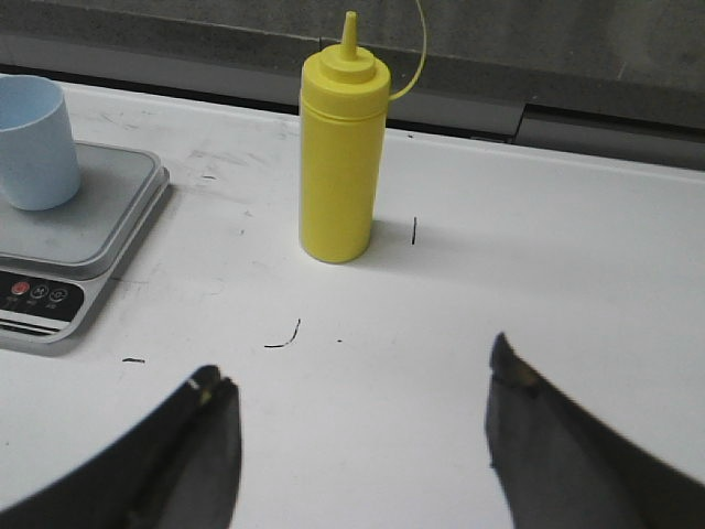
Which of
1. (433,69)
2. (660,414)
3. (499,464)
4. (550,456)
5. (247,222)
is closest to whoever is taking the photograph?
(550,456)

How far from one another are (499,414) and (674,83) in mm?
554

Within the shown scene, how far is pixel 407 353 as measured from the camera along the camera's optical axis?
1.337ft

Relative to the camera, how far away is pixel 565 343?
0.42 metres

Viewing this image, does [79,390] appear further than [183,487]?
Yes

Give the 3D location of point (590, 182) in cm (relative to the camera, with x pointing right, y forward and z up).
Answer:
(25.2, 56.9, 7.2)

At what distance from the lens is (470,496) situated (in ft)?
1.11

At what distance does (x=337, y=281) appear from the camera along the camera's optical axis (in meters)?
0.45

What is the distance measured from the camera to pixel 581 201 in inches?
21.51

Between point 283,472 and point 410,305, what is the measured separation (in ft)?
0.54

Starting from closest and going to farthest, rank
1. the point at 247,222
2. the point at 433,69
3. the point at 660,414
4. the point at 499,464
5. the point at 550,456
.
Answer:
the point at 550,456 → the point at 499,464 → the point at 660,414 → the point at 247,222 → the point at 433,69

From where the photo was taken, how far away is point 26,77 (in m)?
0.41

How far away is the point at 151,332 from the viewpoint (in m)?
0.40

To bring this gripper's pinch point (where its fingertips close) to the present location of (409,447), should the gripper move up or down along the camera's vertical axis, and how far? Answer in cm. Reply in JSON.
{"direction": "down", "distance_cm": 9.6}

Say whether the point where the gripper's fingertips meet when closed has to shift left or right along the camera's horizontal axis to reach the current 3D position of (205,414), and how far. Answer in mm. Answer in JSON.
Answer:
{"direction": "left", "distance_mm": 28}

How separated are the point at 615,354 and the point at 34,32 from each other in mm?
641

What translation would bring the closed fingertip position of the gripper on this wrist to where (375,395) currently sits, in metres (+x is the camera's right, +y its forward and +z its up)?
(0.015, 0.265, -0.069)

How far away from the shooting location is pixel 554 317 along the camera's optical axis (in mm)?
441

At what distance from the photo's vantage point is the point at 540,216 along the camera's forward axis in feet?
1.73

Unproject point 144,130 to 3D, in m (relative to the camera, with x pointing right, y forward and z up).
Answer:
(-0.216, 0.576, 0.128)

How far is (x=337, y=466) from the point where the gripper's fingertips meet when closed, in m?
0.25

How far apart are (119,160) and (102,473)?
456 mm

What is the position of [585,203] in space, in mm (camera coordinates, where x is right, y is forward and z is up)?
(236, 545, 48)

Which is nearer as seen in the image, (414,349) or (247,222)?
(414,349)

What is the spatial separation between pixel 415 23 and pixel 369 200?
0.879ft

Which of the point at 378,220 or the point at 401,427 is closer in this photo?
the point at 401,427

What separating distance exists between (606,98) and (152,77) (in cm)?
48.6
